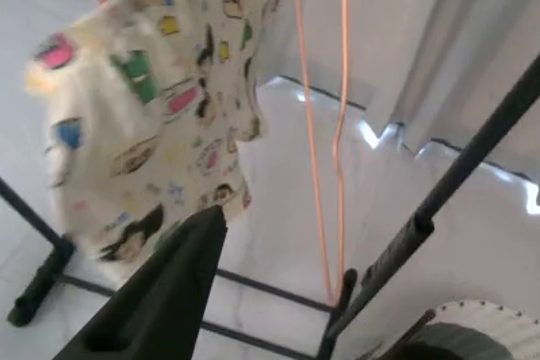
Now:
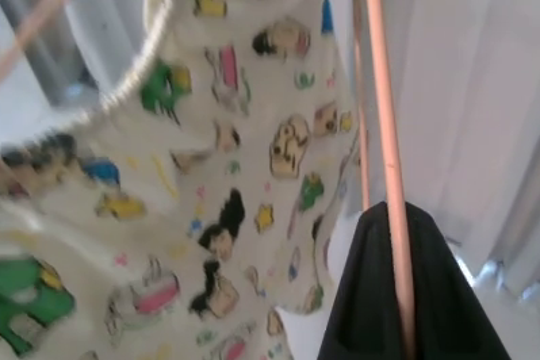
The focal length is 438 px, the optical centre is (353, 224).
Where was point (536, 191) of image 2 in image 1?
[430, 56]
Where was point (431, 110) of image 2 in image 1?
out of view
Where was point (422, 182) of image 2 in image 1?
[329, 51]
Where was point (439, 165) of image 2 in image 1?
[344, 34]
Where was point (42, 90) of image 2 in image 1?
out of view
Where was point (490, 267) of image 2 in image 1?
[391, 128]
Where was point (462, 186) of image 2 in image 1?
[366, 54]
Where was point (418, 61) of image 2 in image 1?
out of view
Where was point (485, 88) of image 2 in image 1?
out of view
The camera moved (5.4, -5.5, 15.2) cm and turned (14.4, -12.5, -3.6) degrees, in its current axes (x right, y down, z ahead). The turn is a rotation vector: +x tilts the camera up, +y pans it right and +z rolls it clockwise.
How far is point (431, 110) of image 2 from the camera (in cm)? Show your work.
Match in image 1: out of view, so can't triangulate
Depth ~ 106.4 cm
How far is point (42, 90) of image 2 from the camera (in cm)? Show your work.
Match in image 1: out of view, so can't triangulate
Depth ~ 159.4 cm
